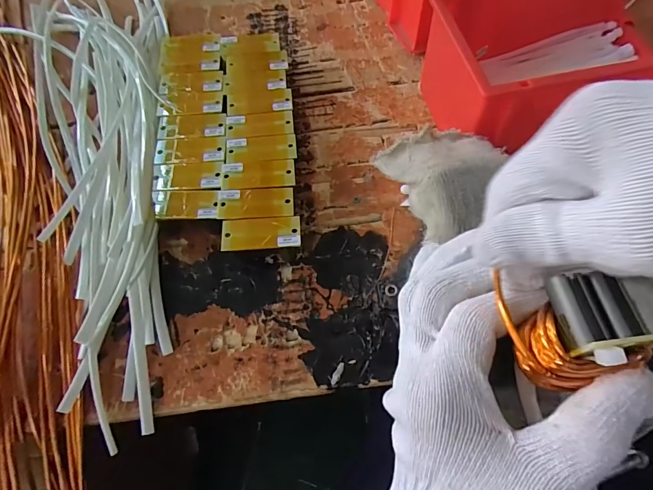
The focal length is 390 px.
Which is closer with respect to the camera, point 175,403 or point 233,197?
point 175,403

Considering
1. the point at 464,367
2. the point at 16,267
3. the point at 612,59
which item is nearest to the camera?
the point at 464,367

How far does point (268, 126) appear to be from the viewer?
41.0cm

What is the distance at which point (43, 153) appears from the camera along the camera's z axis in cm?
42.9

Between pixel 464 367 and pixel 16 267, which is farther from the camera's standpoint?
pixel 16 267

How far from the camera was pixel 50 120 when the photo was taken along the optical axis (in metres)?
0.461

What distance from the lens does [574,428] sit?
160 mm

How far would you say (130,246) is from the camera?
0.346 meters

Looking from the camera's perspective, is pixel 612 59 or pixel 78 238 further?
pixel 612 59

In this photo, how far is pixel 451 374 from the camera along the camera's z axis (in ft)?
0.583

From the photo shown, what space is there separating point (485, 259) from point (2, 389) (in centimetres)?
37.5

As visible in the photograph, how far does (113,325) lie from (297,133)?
10.74 inches

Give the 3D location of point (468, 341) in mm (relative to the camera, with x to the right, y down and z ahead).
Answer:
(66, 45, 183)

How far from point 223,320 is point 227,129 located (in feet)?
0.653

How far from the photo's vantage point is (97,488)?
1.808ft

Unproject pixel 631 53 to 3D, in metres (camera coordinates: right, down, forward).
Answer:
(0.321, -0.202, 0.412)

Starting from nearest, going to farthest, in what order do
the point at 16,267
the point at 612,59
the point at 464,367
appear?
the point at 464,367 < the point at 16,267 < the point at 612,59

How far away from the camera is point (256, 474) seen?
0.960 m

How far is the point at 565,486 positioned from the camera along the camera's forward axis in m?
0.158

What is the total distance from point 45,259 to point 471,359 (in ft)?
1.251

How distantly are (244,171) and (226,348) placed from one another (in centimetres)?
16.9

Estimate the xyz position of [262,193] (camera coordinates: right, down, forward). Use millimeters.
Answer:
(-61, -49, 373)

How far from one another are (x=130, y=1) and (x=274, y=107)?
35.5 centimetres
